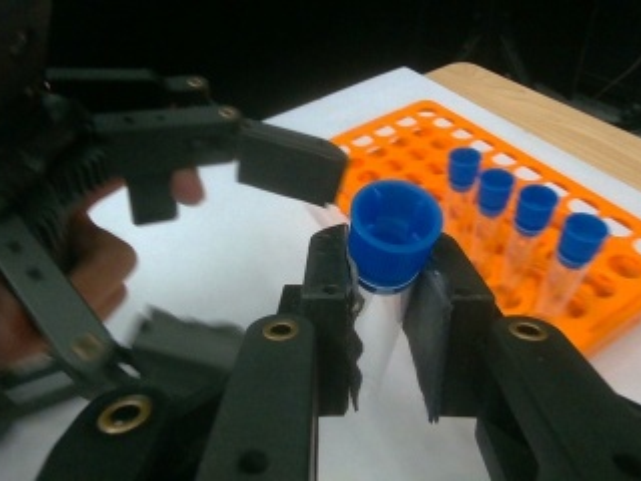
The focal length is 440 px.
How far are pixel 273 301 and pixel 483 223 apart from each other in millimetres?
161

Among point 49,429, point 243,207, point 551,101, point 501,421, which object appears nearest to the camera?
point 501,421

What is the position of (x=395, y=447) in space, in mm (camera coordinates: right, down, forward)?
(40, 110, 230)

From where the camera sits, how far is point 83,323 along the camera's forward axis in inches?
4.13

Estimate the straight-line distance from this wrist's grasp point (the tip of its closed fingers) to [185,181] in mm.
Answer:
91

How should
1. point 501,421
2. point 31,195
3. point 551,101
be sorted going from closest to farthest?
point 501,421, point 31,195, point 551,101

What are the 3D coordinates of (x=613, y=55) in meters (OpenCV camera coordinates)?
(0.890, -0.562, 1.277)

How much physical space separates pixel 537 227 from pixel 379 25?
1.226 m

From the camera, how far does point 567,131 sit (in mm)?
437

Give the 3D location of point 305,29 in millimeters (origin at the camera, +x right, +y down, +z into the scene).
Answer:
(-36, -524, 1076)

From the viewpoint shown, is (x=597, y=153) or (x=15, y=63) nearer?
(x=15, y=63)

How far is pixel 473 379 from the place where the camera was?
7.9 cm

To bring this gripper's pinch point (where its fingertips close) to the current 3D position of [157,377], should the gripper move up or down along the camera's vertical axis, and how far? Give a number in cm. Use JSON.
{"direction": "down", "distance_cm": 2.1}

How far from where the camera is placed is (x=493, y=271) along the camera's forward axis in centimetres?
24.3

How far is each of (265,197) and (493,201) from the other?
0.242 m

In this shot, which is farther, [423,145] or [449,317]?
[423,145]

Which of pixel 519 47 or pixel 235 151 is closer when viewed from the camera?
pixel 235 151

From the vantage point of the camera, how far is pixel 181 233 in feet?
1.249

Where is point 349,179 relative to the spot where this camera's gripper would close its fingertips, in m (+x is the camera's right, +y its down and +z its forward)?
(0.009, -0.052, 0.211)

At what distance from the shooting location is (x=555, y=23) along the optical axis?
1309mm

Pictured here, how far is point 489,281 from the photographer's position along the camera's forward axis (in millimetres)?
239

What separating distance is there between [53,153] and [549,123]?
18.22 inches

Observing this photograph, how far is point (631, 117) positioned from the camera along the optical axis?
140.2 centimetres

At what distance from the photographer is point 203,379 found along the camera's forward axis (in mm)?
86

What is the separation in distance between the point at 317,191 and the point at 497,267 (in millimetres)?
130

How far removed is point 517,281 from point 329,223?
6.94 inches

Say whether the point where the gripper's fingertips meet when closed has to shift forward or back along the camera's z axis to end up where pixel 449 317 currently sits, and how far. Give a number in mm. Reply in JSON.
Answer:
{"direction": "back", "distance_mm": 38}
